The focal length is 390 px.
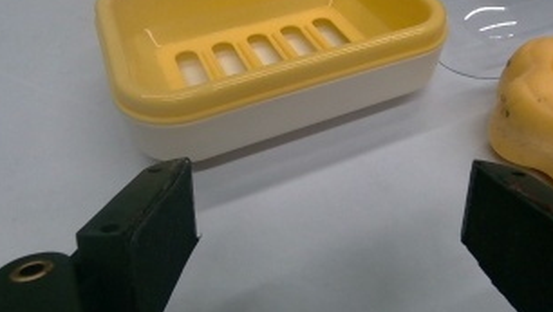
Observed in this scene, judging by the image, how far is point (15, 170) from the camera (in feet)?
0.50

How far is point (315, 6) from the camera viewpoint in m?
0.20

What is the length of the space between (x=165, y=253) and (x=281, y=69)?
0.07 meters

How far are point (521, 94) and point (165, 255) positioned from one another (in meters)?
0.12

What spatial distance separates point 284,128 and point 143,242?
0.279 feet

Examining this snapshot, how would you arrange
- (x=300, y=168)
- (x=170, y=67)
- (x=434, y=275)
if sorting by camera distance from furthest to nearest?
(x=170, y=67) > (x=300, y=168) > (x=434, y=275)

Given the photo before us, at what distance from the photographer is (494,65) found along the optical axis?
18.5 cm

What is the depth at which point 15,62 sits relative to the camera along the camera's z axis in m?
0.20

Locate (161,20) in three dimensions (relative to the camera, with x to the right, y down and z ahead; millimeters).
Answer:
(-53, -62, 183)

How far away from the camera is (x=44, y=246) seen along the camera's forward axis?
0.13m

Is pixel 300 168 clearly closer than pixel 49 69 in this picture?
Yes

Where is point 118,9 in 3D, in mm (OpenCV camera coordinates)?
(-66, -62, 168)

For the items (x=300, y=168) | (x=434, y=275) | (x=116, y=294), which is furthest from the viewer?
(x=300, y=168)

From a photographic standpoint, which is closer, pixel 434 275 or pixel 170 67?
pixel 434 275

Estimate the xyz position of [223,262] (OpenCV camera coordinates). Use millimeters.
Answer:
(-17, 34, 125)

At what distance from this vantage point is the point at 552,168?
0.13m

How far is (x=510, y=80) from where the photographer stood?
0.14 meters

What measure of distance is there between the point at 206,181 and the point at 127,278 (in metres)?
0.08

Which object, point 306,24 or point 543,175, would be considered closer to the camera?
point 543,175

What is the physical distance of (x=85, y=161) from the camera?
0.507ft

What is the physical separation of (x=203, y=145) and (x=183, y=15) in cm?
8.2

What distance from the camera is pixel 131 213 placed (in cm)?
7.1

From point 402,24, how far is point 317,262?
111 millimetres
